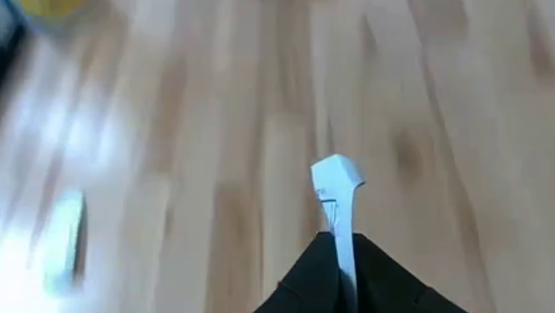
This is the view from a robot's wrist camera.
The range from the camera to the spot at (338, 48) is 36.6 cm.
Between the spot at (471, 47) and the spot at (521, 280), the one that comes first in depth is the spot at (521, 280).
The spot at (494, 82) is at a depth of 28.9 cm.
The range from the camera to the spot at (466, 74) is 30.1 cm.
In this photo, of the spot at (135, 80) and the spot at (366, 188), the more distant one is the spot at (135, 80).
